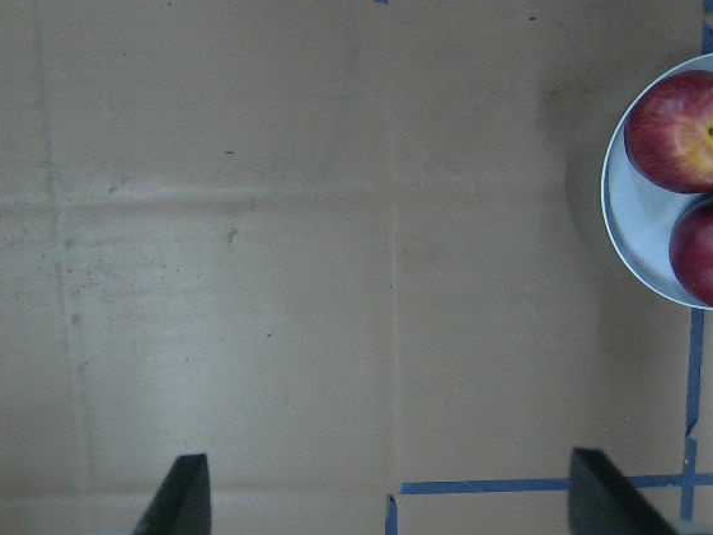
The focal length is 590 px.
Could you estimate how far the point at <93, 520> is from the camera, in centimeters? Roughly 47 cm.
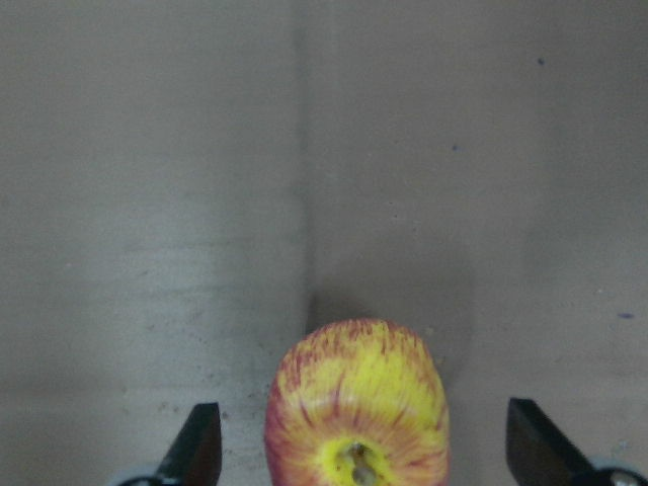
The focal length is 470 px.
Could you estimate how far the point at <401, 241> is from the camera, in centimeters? Roughly 20 cm.
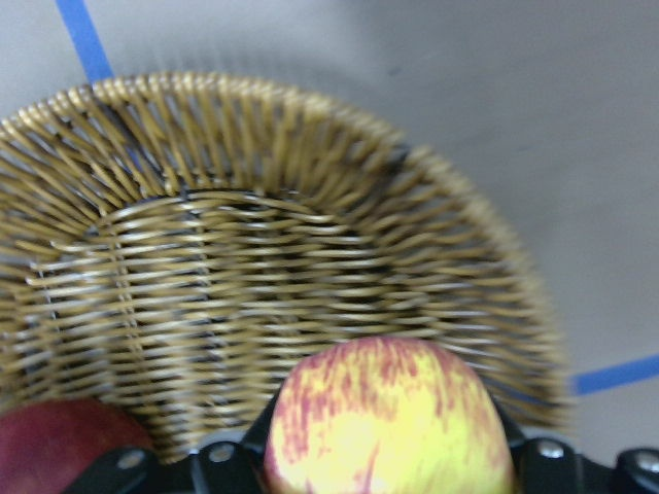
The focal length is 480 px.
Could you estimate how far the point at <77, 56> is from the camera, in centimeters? Roughly 18 cm.
